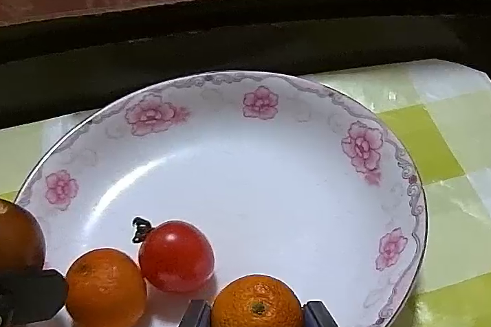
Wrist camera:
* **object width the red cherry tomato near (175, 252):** 3.0 centimetres
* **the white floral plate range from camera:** 24.7 centimetres
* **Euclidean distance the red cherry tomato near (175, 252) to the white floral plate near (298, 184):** 7.5 centimetres
